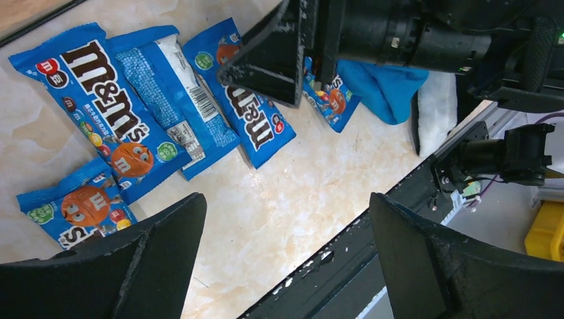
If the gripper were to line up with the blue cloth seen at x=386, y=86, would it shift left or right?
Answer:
right
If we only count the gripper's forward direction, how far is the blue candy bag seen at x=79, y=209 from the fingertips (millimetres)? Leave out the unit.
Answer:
27
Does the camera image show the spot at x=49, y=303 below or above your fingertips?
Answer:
below
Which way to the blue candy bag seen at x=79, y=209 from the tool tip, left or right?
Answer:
left
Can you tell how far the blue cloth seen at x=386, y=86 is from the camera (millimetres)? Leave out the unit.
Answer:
373
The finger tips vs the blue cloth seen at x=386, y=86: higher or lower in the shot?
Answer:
lower
